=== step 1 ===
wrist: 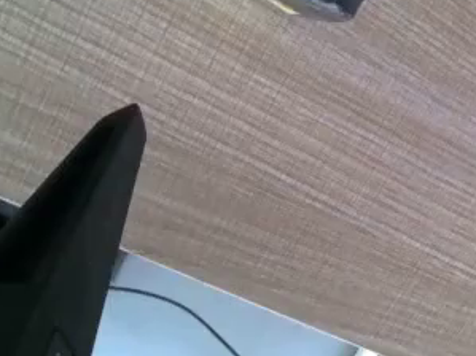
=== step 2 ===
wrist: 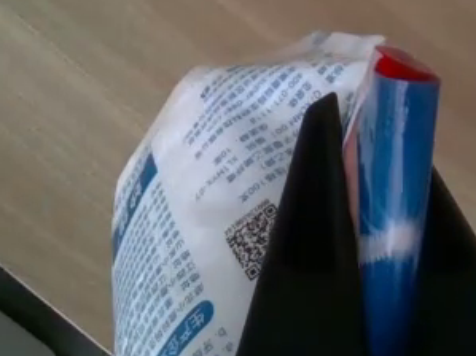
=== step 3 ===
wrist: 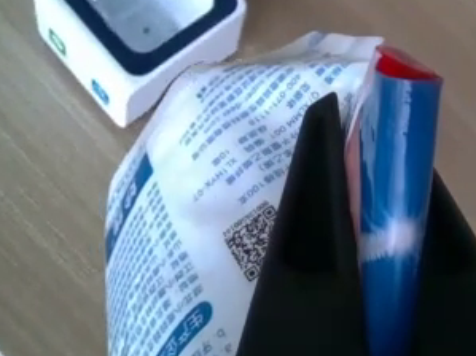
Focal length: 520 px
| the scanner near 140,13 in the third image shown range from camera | 13.5 in. |
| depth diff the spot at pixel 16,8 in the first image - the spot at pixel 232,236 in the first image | -1.3 in. |
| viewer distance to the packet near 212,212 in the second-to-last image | 4.9 in. |
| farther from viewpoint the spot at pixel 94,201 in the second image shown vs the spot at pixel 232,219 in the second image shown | The spot at pixel 94,201 in the second image shown. |
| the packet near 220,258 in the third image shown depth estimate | 4.5 in. |
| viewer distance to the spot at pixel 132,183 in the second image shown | 6.2 in. |
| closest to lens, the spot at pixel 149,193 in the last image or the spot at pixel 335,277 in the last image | The spot at pixel 335,277 in the last image. |
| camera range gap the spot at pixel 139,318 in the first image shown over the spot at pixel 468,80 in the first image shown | 33.5 in. |
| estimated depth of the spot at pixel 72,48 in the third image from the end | 9.0 in. |
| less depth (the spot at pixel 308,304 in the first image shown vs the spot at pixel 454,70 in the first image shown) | The spot at pixel 454,70 in the first image shown. |
